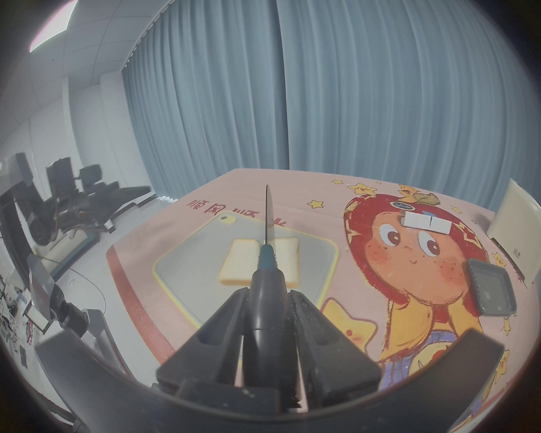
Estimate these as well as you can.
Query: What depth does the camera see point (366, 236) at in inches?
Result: about 8.7 inches
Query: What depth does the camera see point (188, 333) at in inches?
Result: about 4.8 inches
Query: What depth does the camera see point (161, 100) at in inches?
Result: about 48.0 inches
